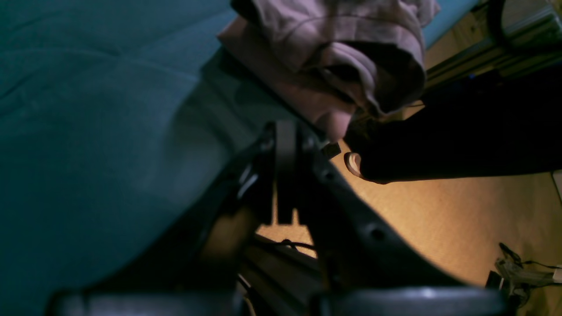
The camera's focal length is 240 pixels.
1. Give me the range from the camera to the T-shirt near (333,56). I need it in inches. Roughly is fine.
7
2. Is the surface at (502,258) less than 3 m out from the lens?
Yes
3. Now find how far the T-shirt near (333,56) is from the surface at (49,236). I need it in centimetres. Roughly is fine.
23
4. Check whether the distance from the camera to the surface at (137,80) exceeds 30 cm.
No
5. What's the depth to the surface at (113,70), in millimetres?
187
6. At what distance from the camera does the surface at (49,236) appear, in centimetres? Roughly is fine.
16
